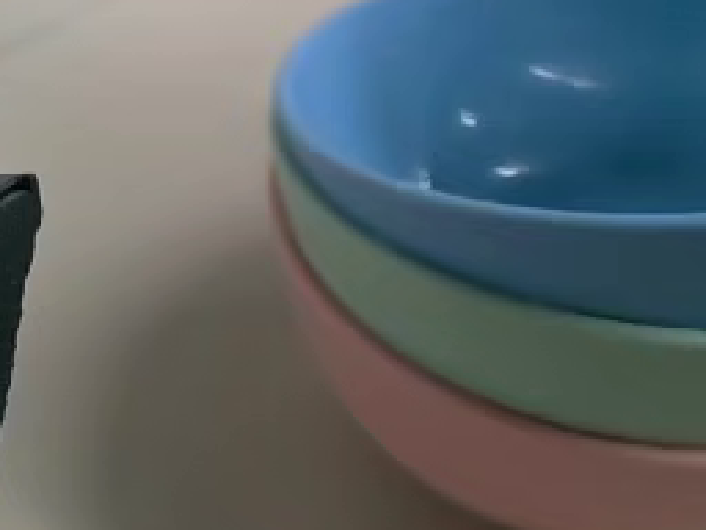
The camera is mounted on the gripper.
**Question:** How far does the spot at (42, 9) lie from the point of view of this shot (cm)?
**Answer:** 39 cm

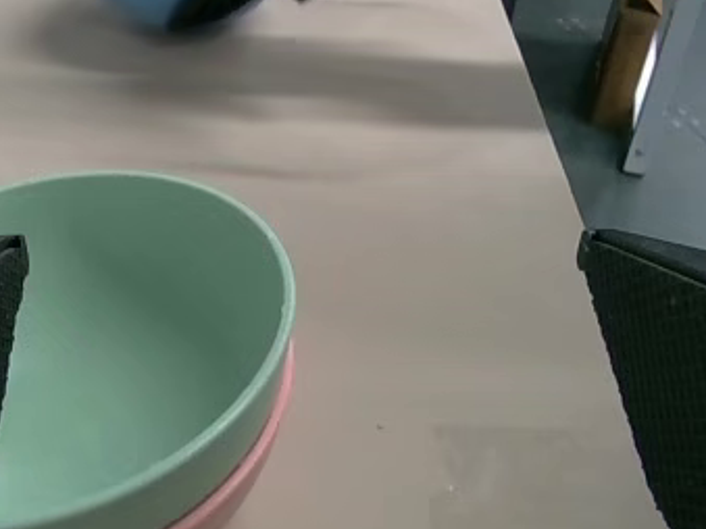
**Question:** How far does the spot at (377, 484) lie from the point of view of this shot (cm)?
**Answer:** 26 cm

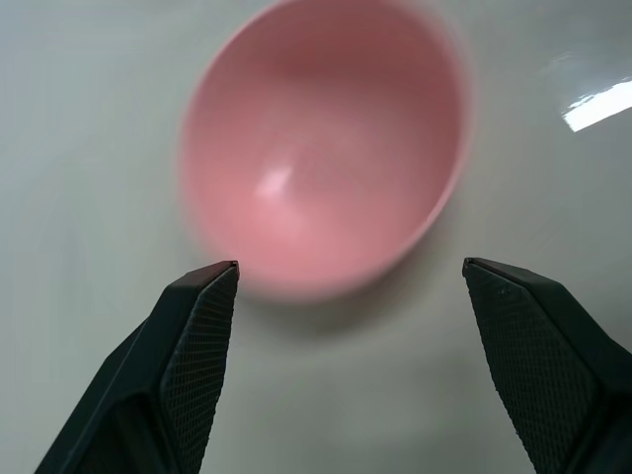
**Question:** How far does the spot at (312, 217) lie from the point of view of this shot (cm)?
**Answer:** 21 cm

